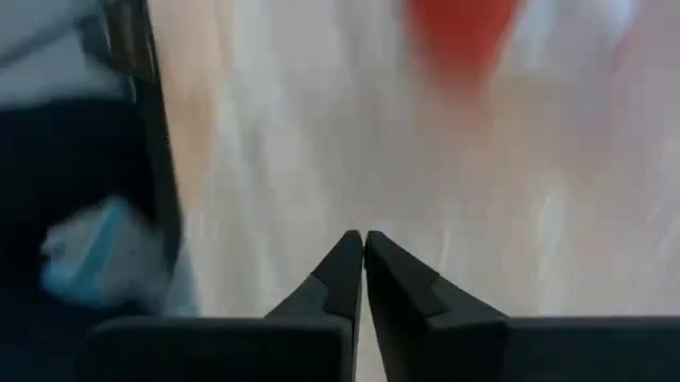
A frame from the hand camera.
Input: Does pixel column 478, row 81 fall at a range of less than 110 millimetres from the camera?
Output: nope
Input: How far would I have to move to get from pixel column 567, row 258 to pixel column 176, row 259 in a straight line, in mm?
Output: 256
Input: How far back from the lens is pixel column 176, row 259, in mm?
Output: 246
